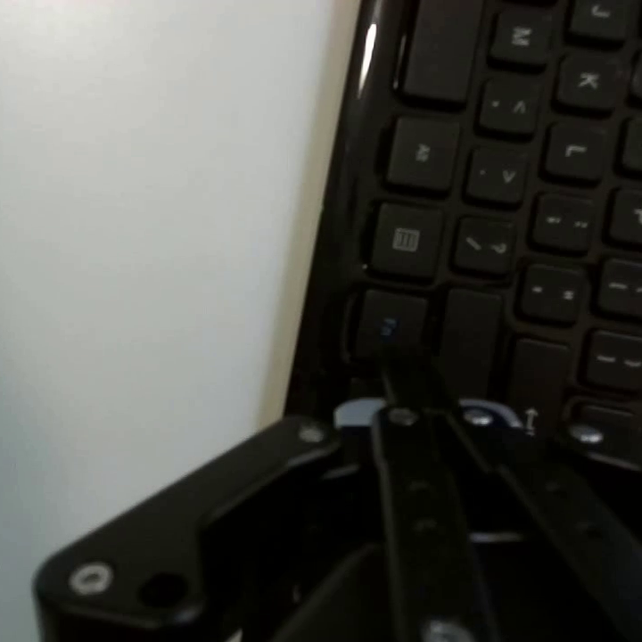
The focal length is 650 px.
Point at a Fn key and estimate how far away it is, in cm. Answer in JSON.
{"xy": [388, 323], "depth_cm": 17.4}
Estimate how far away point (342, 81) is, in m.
0.192
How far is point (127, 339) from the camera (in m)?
0.189
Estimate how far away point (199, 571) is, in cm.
8.9
